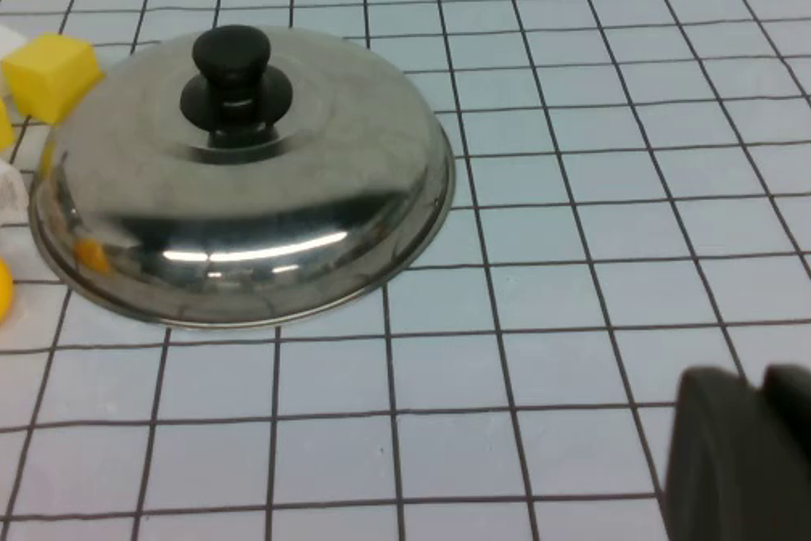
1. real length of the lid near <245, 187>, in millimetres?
208 millimetres
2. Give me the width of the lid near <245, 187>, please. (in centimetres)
14 centimetres
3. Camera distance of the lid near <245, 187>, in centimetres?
44 centimetres
